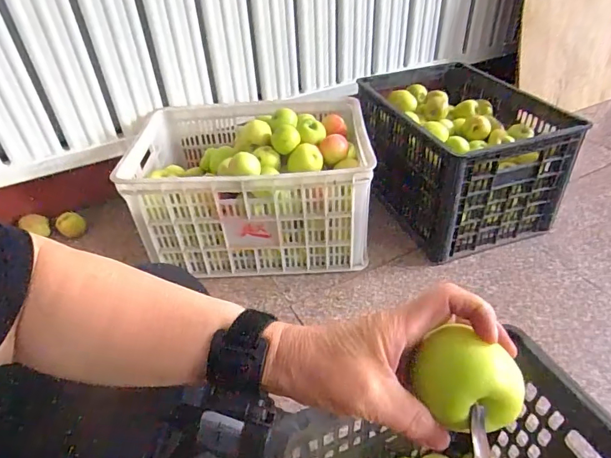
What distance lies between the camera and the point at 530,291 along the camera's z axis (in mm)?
947

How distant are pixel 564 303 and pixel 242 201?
730mm

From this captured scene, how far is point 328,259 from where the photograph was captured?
1.00 meters

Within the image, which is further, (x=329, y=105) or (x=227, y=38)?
(x=227, y=38)

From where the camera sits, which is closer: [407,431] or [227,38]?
[407,431]

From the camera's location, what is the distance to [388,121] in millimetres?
1144

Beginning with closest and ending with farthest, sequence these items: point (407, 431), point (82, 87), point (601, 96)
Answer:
point (407, 431)
point (82, 87)
point (601, 96)

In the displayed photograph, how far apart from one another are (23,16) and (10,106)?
0.681ft

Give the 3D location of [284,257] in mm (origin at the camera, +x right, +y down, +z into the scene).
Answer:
(-49, 67, 1002)

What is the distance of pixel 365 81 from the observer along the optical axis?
49.89 inches

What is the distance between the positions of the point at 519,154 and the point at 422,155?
0.677 feet

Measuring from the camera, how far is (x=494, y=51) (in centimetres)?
171.4

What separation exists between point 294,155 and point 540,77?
1.31m

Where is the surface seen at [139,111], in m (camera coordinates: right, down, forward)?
(-0.439, -0.311, 1.121)

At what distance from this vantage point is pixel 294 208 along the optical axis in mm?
913

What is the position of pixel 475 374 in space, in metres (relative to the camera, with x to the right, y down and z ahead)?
(0.095, 0.081, 0.237)

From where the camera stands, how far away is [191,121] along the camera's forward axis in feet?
3.86

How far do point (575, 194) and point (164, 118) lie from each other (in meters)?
1.18

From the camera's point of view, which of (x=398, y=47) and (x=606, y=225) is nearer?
(x=606, y=225)

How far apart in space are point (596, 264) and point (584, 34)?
1.04 metres

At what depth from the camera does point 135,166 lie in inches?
35.50

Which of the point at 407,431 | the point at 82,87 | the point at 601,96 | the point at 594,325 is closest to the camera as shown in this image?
the point at 407,431

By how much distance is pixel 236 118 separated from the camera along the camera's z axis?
1174mm
